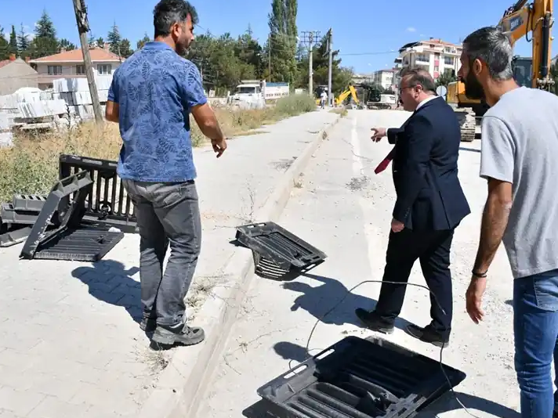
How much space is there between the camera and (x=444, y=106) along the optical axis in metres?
3.72

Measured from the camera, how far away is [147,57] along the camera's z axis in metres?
3.31

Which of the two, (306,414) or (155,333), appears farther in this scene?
(155,333)

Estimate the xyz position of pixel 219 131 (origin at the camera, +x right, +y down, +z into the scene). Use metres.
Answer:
(-0.38, -0.51, 3.49)

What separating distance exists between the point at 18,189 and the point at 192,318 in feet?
13.7

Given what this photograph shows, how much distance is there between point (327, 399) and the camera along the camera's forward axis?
3.09m

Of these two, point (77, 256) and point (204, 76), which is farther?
point (204, 76)

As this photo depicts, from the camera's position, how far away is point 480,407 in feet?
10.4

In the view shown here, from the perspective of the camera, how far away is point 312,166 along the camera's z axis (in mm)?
12829

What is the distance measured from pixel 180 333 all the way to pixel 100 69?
3113 inches

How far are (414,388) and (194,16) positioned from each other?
2756 millimetres

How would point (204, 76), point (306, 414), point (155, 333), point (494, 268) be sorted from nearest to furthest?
point (306, 414)
point (155, 333)
point (494, 268)
point (204, 76)

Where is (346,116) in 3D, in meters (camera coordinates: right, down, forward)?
(4.74, -6.56, 37.47)

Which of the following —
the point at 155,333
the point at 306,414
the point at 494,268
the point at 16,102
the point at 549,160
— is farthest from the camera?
the point at 16,102

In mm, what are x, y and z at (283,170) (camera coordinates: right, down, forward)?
(92, -801, 10993)

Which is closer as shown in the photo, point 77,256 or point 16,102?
point 77,256

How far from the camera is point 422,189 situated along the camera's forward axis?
3623 millimetres

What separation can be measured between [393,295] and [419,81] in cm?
160

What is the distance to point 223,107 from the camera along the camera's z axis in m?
23.2

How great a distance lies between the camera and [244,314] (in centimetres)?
454

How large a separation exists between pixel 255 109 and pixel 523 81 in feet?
50.1

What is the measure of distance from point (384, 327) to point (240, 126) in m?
18.0

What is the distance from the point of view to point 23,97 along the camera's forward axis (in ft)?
53.8
